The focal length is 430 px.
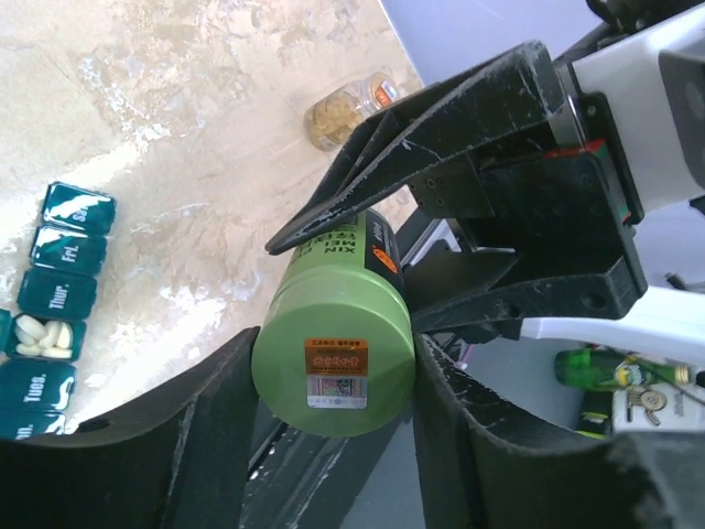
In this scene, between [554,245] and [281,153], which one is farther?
[281,153]

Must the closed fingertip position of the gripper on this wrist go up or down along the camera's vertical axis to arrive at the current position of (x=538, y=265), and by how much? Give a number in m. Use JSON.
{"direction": "up", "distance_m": 0.026}

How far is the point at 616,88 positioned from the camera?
13.1cm

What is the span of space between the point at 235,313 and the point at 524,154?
284mm

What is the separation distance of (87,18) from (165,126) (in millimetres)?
90

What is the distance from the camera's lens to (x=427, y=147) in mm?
149

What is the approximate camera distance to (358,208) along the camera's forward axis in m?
0.17

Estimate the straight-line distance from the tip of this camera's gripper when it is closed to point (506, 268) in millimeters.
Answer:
79

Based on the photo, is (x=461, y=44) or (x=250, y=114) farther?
(x=461, y=44)

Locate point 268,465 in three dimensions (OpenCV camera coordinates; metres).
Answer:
(-0.080, 0.173, 0.374)

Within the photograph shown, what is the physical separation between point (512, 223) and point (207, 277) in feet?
0.87

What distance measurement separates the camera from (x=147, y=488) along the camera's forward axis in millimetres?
64

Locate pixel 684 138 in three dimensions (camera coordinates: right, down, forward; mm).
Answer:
(96, -38, 125)

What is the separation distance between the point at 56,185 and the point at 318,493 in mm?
331

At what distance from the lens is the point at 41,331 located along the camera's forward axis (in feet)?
0.86

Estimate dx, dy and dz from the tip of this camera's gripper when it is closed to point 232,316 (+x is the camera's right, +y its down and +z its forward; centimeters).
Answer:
(-10.1, 1.8, 22.3)

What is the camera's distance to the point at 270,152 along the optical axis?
415 mm

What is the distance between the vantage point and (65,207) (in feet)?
0.91

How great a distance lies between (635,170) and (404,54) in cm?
50.6

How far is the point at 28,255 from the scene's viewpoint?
27.9 centimetres

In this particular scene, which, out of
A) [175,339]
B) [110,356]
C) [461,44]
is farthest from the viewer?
[461,44]

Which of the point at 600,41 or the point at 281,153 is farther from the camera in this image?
the point at 281,153

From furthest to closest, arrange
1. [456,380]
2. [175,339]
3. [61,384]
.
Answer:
1. [175,339]
2. [61,384]
3. [456,380]

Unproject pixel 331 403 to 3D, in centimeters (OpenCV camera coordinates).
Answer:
(-0.9, 4.1, 13.1)

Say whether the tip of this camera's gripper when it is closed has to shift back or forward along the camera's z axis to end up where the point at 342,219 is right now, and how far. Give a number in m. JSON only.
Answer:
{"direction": "forward", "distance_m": 0.020}

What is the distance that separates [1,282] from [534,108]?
12.52 inches

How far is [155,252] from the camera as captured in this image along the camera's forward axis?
334mm
